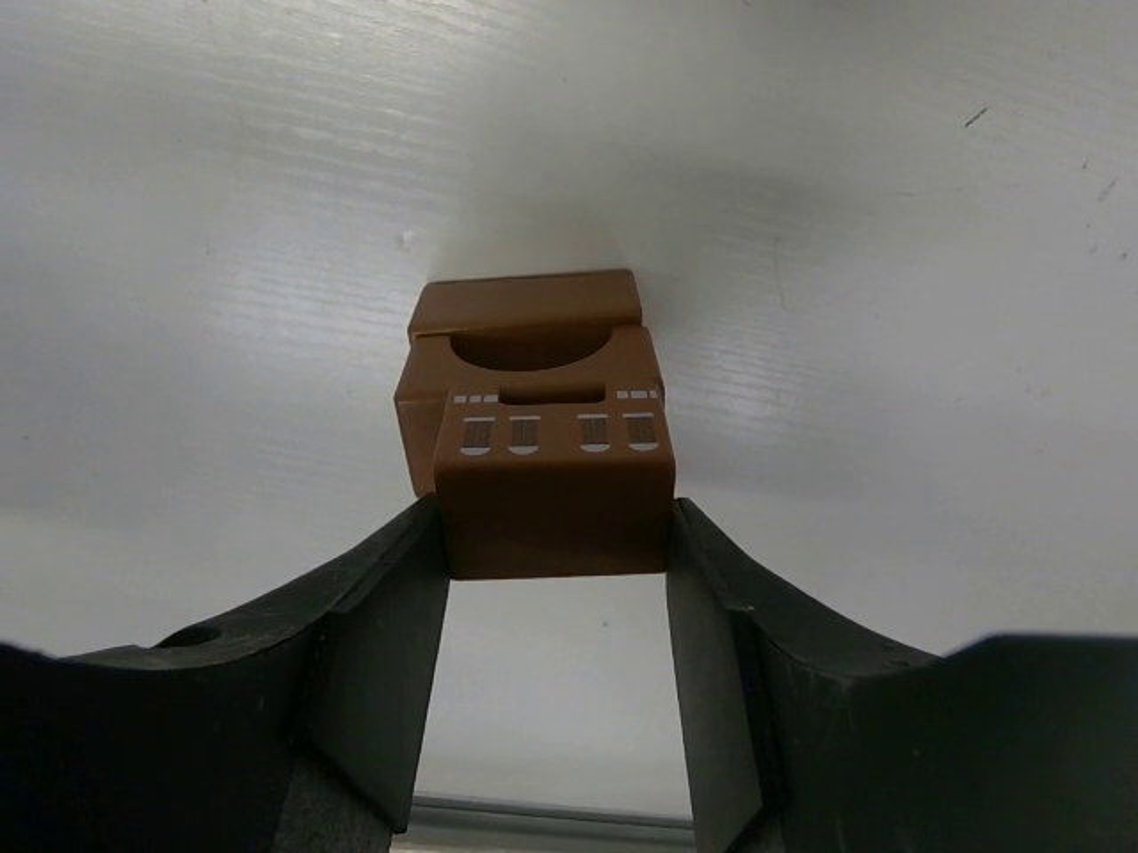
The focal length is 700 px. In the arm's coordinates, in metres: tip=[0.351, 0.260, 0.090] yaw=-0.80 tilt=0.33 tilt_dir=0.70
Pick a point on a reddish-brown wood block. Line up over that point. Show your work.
Reddish-brown wood block: pixel (553, 500)
Going straight down, the gripper lands at: (557, 511)
Error right in the picture ≈ 0.000 m
Error up in the picture ≈ 0.011 m
Picture right, in the arm's axes = (cos(yaw), sin(yaw)) = (cos(-0.80), sin(-0.80)) = (0.697, -0.717)
Picture up, in the arm's axes = (-sin(yaw), cos(yaw)) = (0.717, 0.697)
Move = error right · picture right + error up · picture up = 0.000 · (0.697, -0.717) + 0.011 · (0.717, 0.697) = (0.008, 0.008) m
Target = tip + move = (0.351, 0.260) + (0.008, 0.008) = (0.359, 0.268) m
Distance to move = √(0.008² + 0.008²) = 0.011 m
Lined up to begin with (within 0.02 m)? 0.011 < 0.02, so yes
